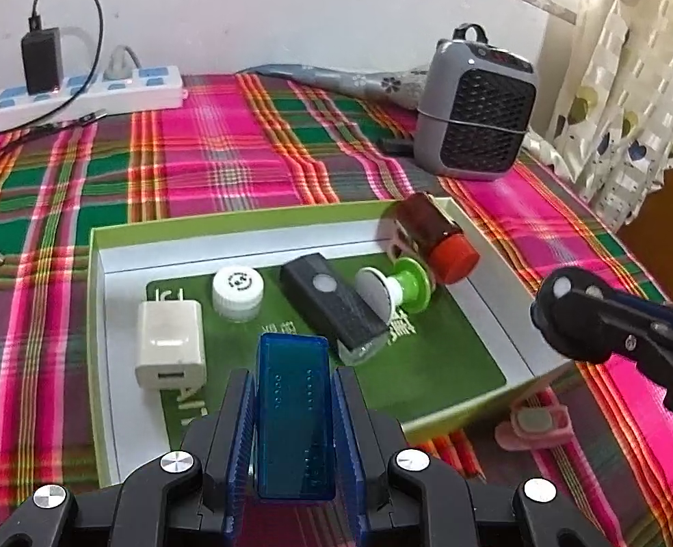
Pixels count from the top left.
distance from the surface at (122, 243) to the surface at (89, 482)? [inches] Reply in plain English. The vector from the surface at (122, 243) to the surface at (89, 482) has a length of 5.1 inches.
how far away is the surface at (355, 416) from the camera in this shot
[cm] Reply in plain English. The distance between the lens and the surface at (355, 416) is 9.4 centimetres.
